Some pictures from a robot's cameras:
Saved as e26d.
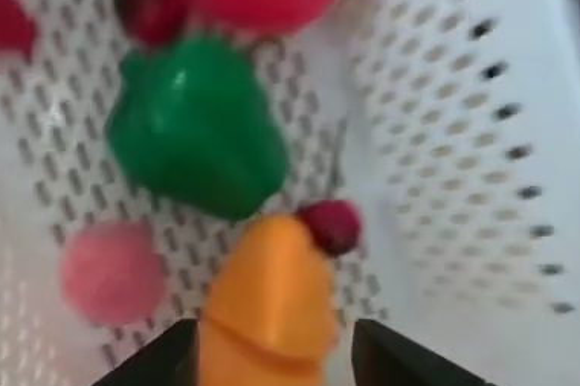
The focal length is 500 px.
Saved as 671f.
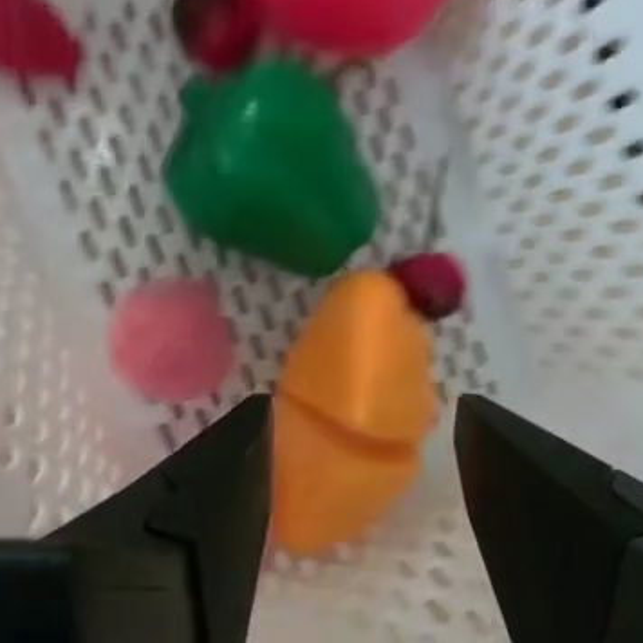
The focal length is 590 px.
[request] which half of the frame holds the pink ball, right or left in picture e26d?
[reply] Left.
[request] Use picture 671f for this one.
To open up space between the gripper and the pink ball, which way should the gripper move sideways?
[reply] Right.
